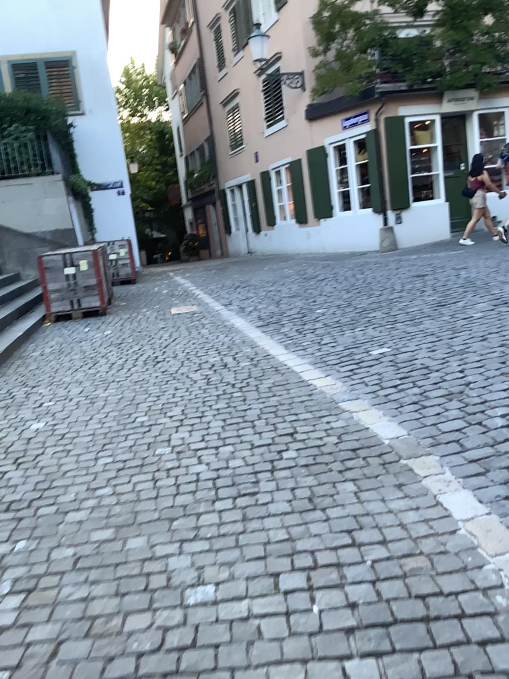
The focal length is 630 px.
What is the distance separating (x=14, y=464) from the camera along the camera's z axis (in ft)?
11.4

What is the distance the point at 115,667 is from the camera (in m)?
1.84

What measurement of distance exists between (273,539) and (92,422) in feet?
6.52

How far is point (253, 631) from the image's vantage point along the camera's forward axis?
1.93 metres

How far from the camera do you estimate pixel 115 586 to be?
223 centimetres

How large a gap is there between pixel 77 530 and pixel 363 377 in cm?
236

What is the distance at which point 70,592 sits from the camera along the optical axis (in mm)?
2227

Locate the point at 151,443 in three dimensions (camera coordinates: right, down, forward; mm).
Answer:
(-585, 592, 3616)

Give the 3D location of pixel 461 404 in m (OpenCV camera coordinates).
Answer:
(1.17, 0.37, 3.58)

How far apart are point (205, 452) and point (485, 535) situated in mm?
1557

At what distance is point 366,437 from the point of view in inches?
134

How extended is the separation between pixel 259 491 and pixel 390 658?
1188 millimetres

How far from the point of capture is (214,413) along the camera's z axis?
4.04 meters

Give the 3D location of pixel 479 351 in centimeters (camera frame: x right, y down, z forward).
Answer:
(158, 8, 444)

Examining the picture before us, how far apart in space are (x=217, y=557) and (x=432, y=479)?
1.05 metres

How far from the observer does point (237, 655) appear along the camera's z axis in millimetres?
1845

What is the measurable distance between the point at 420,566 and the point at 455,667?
0.47 meters

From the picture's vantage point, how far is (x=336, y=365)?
4787mm
